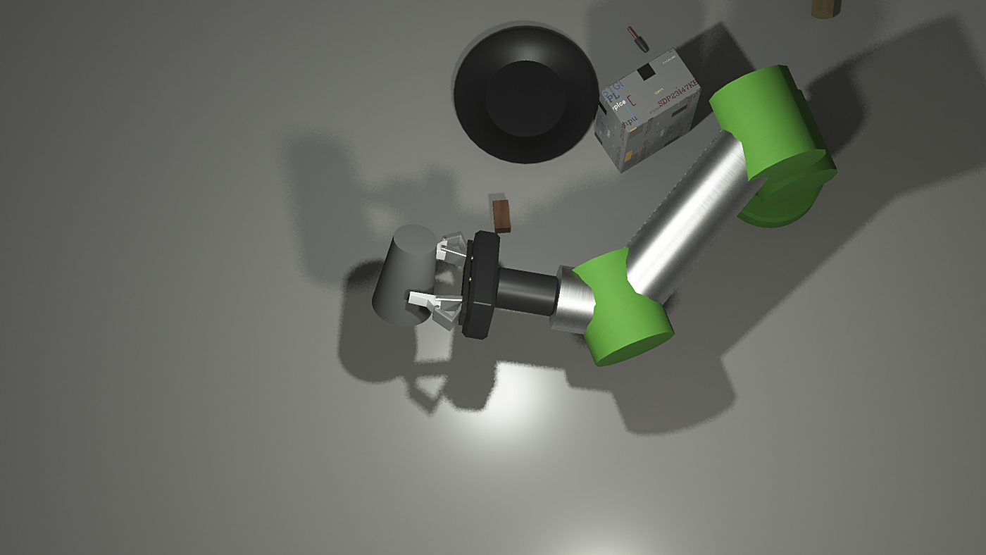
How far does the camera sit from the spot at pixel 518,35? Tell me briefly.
Somewhere near 2.43 m.
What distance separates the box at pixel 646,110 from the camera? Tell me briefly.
Its depth is about 2.25 m.
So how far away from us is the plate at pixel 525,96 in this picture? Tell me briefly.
It's roughly 2.42 m from the lens.
